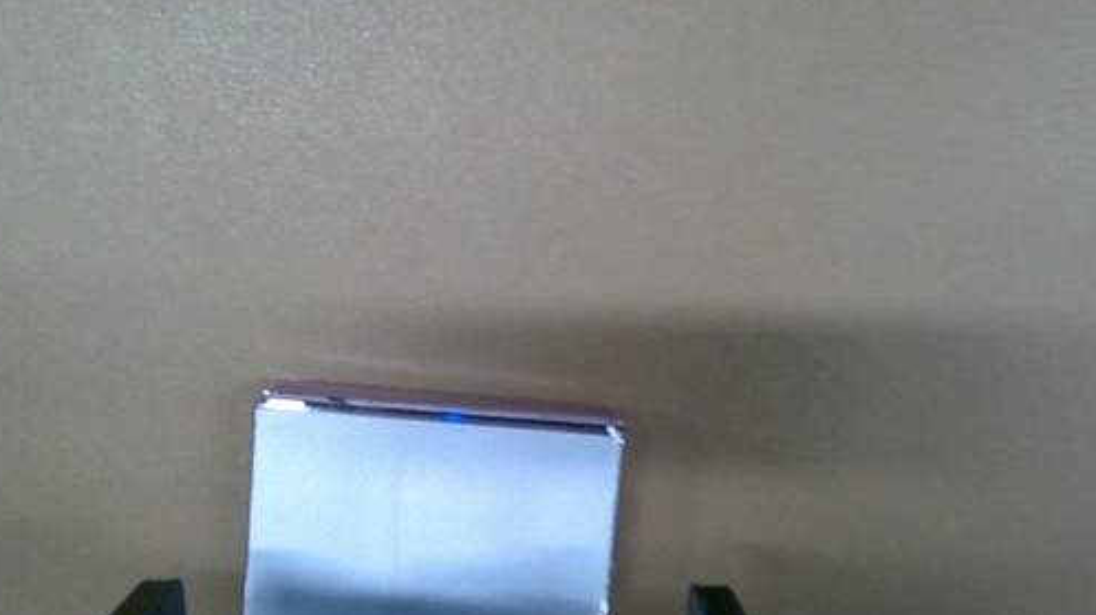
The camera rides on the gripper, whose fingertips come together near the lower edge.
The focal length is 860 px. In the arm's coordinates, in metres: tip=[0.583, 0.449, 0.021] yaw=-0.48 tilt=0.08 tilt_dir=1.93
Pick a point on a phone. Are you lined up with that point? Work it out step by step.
Phone: at (433, 602)
Going straight down, the gripper lands at: (452, 583)
Error right in the picture ≈ -0.004 m
Error up in the picture ≈ -0.004 m
Picture right, in the arm's axes = (cos(yaw), sin(yaw)) = (cos(-0.48), sin(-0.48)) = (0.887, -0.462)
Picture up, in the arm's axes = (-sin(yaw), cos(yaw)) = (0.462, 0.887)
Move = error right · picture right + error up · picture up = -0.004 · (0.887, -0.462) + (-0.004) · (0.462, 0.887) = (-0.005, -0.002) m
Goal = tip + move = (0.583, 0.449) + (-0.005, -0.002) = (0.578, 0.447) m
Distance to move = √((-0.005)² + (-0.002)²) = 0.005 m
Lined up (within 0.02 m)? 0.005 < 0.02, so yes
